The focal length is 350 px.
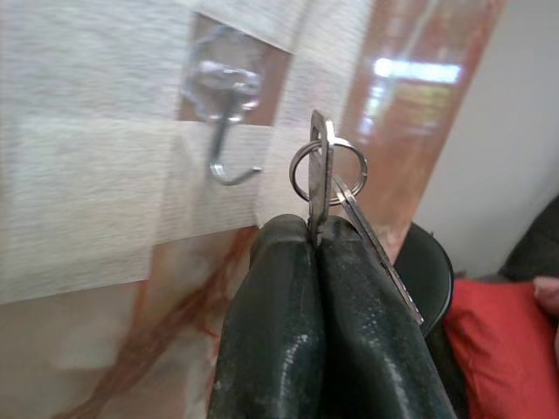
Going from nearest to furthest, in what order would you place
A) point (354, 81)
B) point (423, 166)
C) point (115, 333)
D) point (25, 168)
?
point (25, 168)
point (115, 333)
point (354, 81)
point (423, 166)

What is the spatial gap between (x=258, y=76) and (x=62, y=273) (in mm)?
72

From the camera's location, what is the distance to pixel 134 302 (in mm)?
102

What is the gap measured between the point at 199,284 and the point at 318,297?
0.214ft

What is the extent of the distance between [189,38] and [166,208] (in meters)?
0.043

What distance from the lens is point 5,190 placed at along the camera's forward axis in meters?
0.070

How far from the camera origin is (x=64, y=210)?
3.07 inches

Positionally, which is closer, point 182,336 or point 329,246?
point 329,246

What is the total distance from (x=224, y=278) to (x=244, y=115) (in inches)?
2.24

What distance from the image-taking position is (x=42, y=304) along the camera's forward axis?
3.32 inches

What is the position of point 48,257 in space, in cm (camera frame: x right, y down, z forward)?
(-5.3, 1.2, 8.0)

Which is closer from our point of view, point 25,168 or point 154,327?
point 25,168

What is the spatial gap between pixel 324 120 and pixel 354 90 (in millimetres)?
47

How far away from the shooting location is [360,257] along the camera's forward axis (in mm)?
69

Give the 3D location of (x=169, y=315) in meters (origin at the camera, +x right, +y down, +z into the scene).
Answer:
(-0.036, 0.037, 0.115)

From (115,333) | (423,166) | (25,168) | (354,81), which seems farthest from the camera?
(423,166)

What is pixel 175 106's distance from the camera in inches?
3.33

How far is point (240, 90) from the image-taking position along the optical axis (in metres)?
0.095

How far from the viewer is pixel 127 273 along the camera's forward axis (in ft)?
0.315

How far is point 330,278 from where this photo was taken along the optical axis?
0.065m

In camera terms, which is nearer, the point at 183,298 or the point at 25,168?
the point at 25,168

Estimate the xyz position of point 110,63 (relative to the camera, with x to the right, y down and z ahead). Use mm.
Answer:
(-35, -29, 71)

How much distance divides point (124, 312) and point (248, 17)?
88mm
